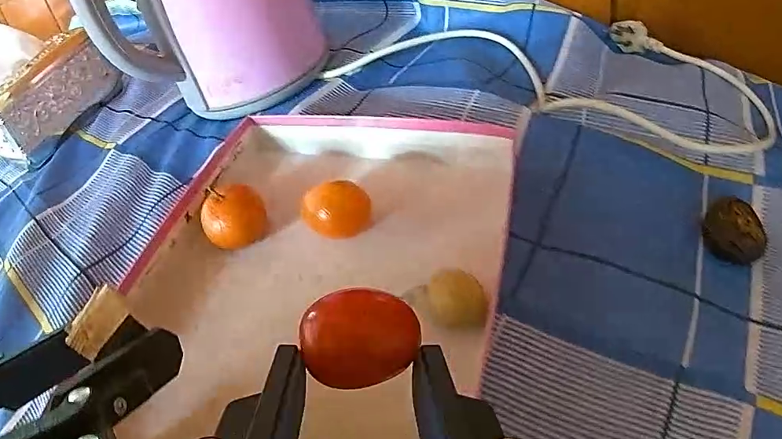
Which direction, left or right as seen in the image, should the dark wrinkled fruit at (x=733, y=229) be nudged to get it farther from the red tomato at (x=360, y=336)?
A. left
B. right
B.
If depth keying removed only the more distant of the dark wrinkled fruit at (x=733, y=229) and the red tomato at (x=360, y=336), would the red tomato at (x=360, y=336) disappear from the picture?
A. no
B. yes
A.
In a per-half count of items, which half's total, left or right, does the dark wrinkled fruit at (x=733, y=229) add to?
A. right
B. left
A.
